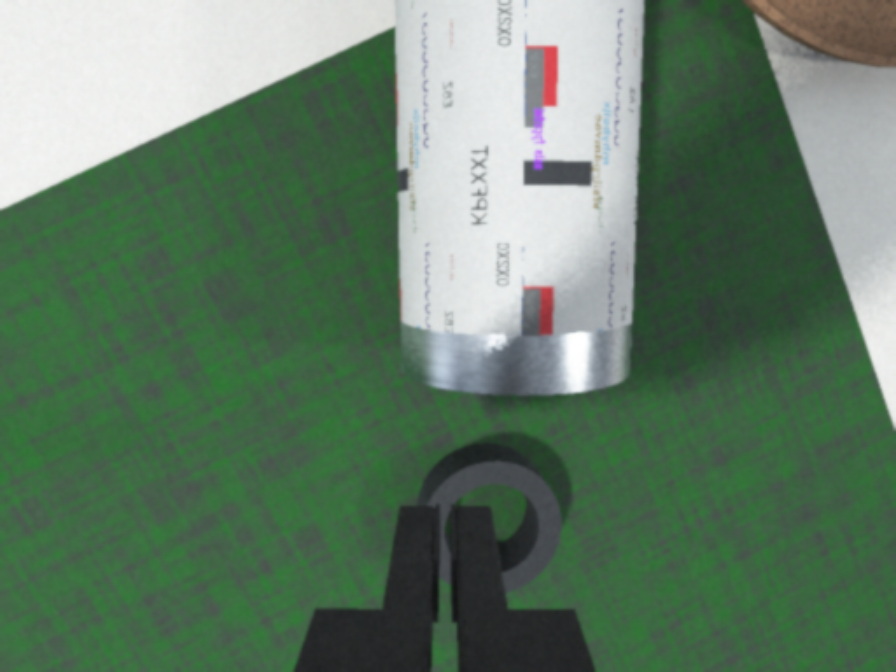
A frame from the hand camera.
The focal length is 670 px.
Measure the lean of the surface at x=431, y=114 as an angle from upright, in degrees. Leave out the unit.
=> 38
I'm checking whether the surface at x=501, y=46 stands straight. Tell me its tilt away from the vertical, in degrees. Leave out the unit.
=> 72
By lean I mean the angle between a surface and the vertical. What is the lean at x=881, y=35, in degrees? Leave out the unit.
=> 65
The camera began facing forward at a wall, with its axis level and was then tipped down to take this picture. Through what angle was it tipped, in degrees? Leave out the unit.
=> 79
